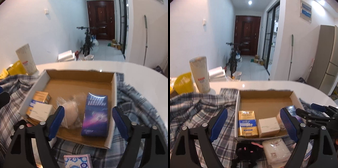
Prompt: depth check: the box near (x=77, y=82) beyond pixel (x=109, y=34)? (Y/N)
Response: N

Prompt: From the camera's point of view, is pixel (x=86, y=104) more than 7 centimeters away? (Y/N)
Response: Y

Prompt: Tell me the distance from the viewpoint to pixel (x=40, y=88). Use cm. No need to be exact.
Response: 24

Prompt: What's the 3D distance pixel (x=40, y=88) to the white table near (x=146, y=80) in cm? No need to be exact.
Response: 40

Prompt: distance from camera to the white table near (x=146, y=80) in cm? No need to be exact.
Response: 24

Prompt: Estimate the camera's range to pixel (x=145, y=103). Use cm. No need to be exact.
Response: 15

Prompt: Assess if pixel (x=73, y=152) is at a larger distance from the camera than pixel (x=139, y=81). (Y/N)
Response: N

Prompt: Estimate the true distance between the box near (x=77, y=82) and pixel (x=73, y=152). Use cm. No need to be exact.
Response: 20

